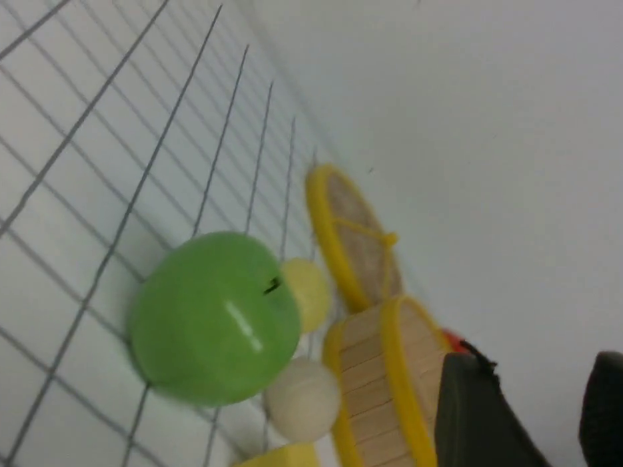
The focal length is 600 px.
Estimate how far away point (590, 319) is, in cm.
92.0
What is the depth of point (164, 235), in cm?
34.9
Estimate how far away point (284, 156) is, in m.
0.607
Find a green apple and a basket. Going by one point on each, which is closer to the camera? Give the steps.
Green apple: pixel (215, 314), depth ≈ 25.6 cm
Basket: pixel (387, 347), depth ≈ 45.2 cm
Comparison: 25.6 < 45.2
Closer: green apple
